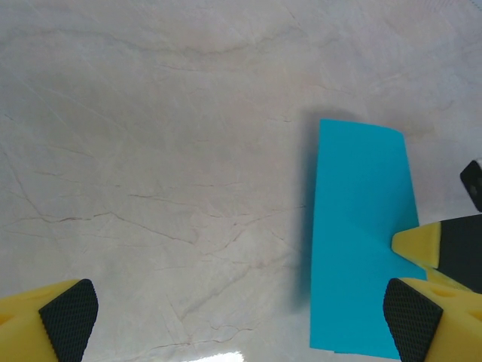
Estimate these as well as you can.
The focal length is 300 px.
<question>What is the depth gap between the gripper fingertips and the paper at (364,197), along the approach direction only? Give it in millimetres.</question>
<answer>The paper: 164 mm.</answer>
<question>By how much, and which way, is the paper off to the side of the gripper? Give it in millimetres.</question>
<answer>I'd say 114 mm right.</answer>
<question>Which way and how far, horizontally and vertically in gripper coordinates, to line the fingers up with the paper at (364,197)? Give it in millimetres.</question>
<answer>The gripper should go 114 mm right and 57 mm down.</answer>
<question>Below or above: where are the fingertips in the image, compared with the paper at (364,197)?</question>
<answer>The fingertips appear below the paper at (364,197) in the image.</answer>
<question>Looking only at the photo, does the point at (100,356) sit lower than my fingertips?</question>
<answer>Yes.</answer>
